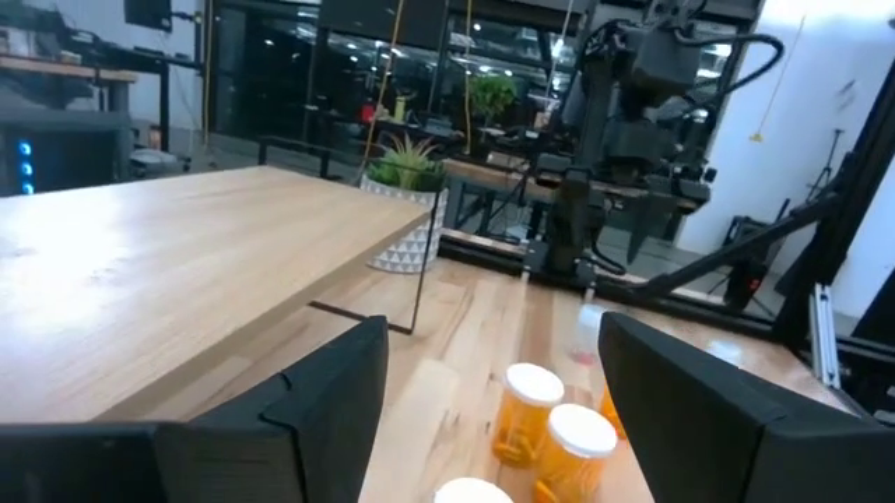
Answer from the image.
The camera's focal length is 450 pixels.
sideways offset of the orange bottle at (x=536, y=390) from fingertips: right 5.1cm
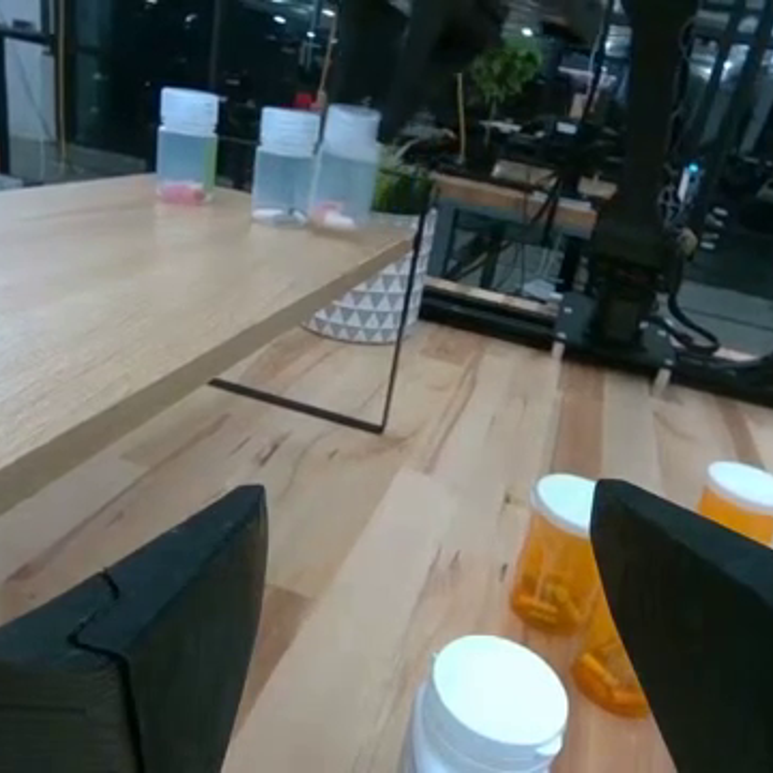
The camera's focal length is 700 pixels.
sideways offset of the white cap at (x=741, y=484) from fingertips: right 19.4cm
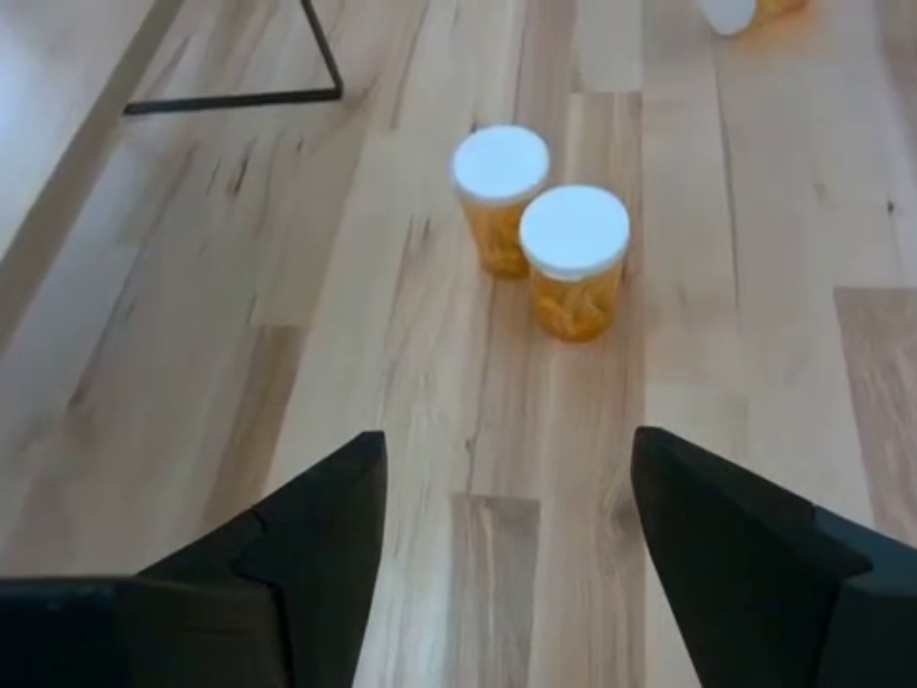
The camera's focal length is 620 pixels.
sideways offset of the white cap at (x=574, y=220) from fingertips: right 4.1cm
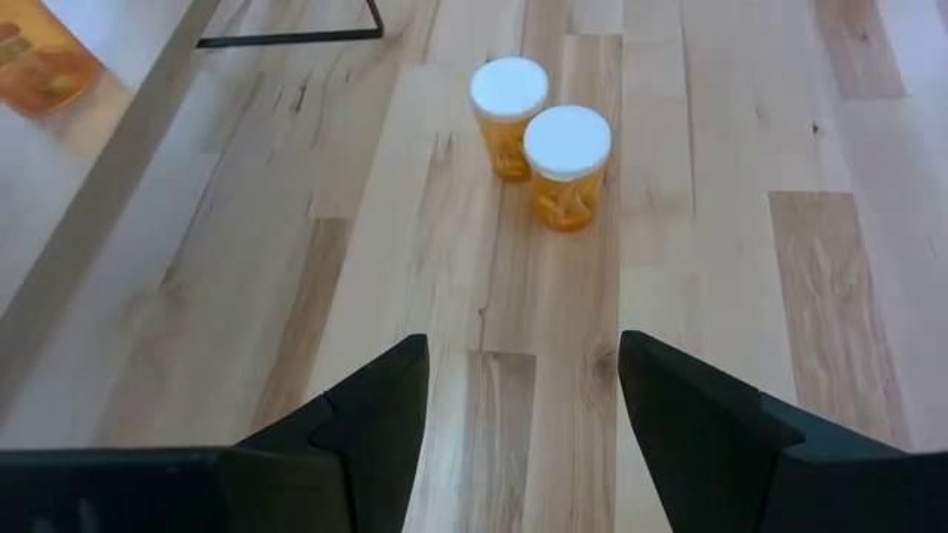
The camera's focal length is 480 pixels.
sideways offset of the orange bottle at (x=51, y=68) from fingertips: left 18.3cm
